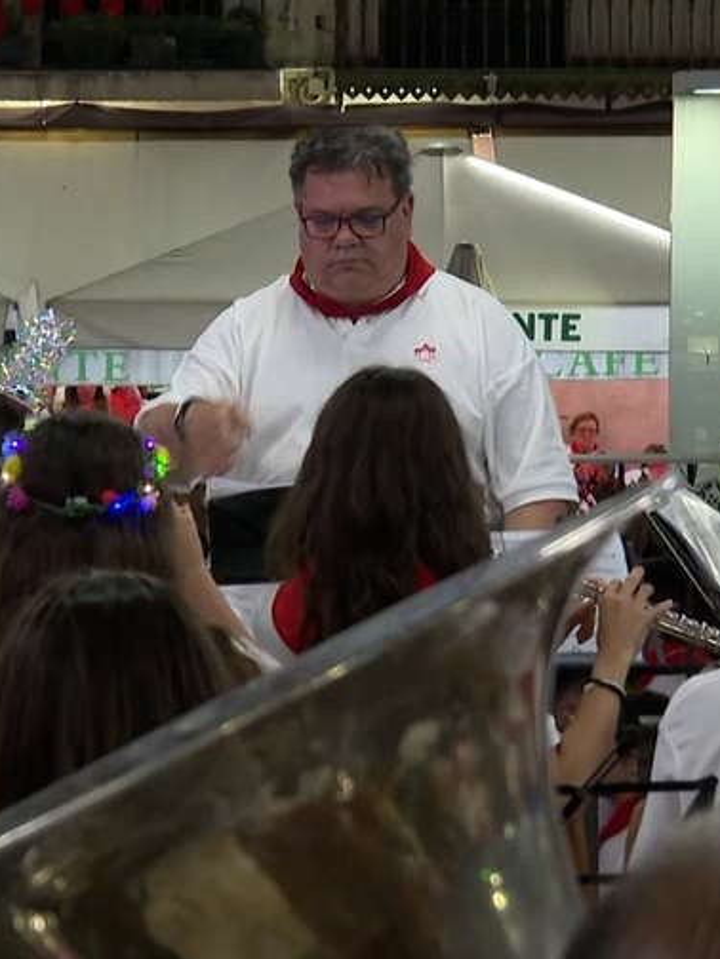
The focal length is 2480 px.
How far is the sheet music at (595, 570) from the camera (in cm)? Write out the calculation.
Opposite edges: (492, 550), (625, 550)
Real span ≈ 27.7 cm
Apparent span = 625 - 492 = 133 px
Distance from the camera = focal length * real span / apparent span = 2480 * 27.7 / 133 = 516.5 cm
